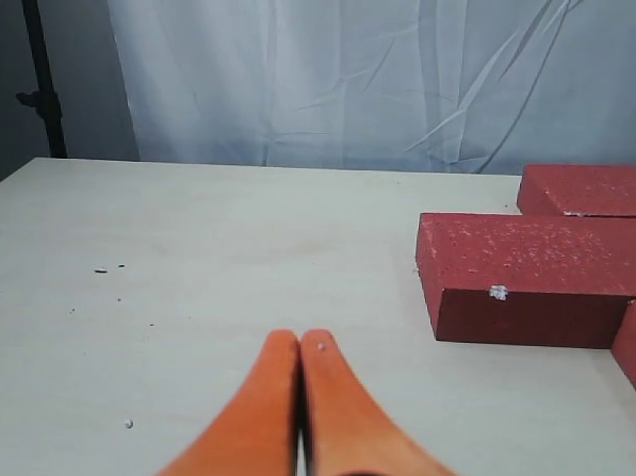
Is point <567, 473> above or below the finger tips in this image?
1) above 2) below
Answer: 2
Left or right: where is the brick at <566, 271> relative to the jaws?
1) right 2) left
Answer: 1
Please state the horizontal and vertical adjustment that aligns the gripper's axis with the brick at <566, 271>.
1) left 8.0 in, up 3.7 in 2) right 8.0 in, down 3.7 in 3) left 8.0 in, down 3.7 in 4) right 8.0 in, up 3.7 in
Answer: 2
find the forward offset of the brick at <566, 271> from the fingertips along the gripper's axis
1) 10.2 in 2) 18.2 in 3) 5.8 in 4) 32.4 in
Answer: 1
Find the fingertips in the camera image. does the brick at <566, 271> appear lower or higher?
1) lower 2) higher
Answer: 2
